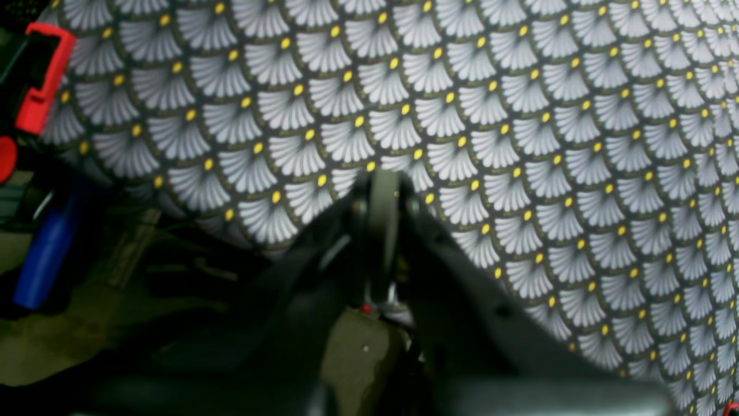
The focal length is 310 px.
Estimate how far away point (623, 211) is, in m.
0.195
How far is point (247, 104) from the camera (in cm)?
17.3
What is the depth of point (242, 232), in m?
0.169
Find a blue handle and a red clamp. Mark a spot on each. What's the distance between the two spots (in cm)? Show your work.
Blue handle: pixel (43, 260), depth ≈ 17.8 cm
Red clamp: pixel (55, 74), depth ≈ 15.8 cm
Difference in the image plane ≈ 10.3 cm
Depth difference = 17.8 - 15.8 = 2.0 cm
Distance = sqrt(difference in the image plane^2 + depth difference^2) = sqrt(10.3^2 + 2.0^2) = 10.5 cm
